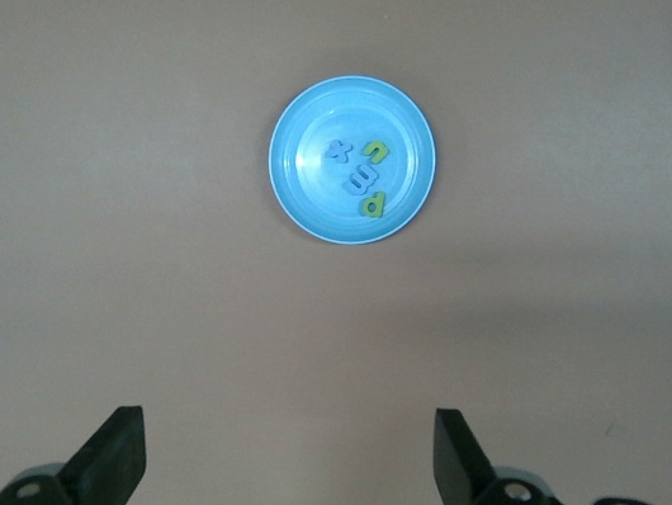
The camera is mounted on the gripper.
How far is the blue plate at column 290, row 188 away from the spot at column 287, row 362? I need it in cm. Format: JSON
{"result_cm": 22.7}
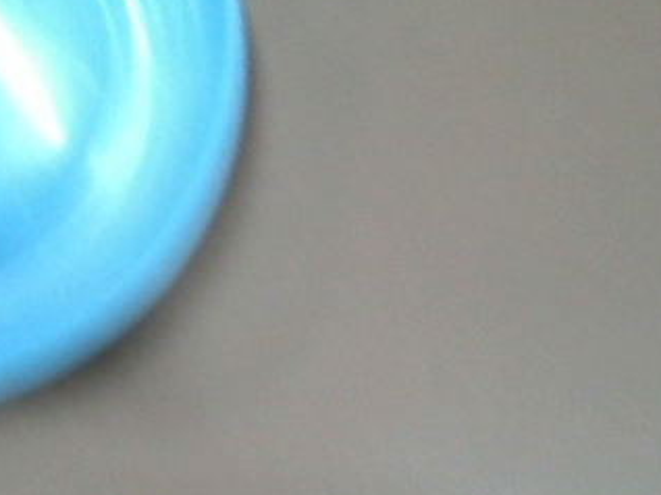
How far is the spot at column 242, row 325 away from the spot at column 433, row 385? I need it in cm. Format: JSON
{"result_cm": 6.2}
